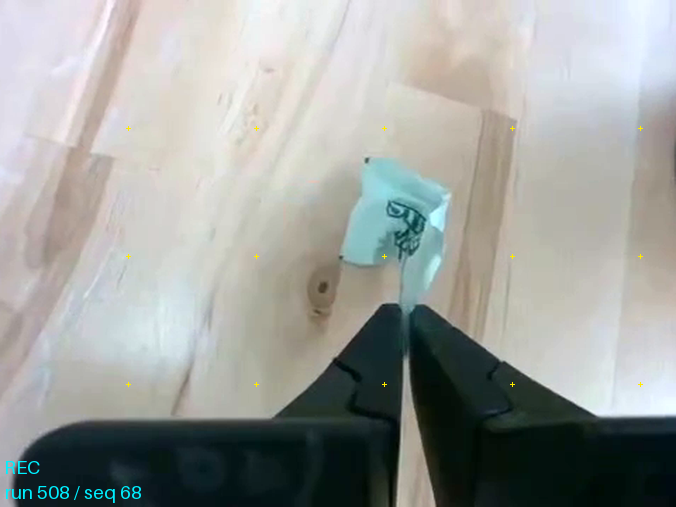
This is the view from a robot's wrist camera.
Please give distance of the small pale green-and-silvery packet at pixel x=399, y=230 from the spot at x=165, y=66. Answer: Approx. 79 mm
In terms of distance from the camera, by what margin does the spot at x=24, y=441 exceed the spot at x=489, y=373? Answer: Approx. 40 mm
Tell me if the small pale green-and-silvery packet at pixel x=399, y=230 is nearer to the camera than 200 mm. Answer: Yes
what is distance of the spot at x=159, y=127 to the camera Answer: Approx. 127 mm
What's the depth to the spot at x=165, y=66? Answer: Approx. 130 mm
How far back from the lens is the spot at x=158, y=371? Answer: Approx. 116 mm
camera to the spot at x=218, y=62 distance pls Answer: Approx. 133 mm
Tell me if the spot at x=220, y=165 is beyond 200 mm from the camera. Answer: No
